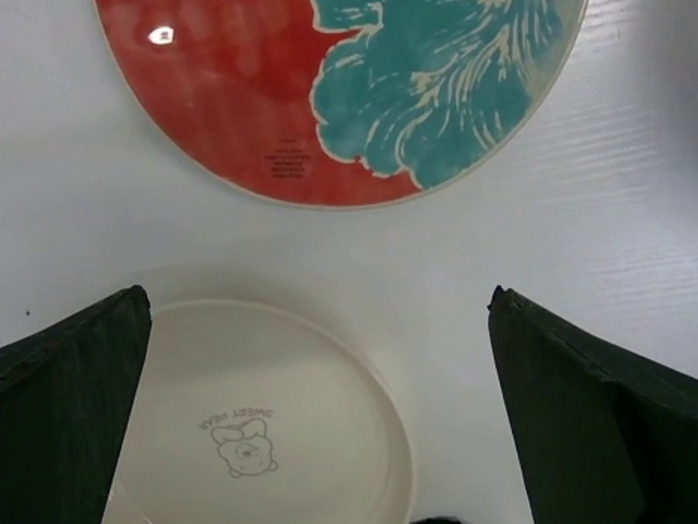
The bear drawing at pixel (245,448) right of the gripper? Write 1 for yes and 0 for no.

0

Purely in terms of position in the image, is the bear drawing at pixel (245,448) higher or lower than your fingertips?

Lower.

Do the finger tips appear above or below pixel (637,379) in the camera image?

Above.

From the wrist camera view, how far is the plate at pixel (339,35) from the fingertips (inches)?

Roughly 6.4 inches.

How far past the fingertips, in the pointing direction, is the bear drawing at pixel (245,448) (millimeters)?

Approximately 40 millimeters.

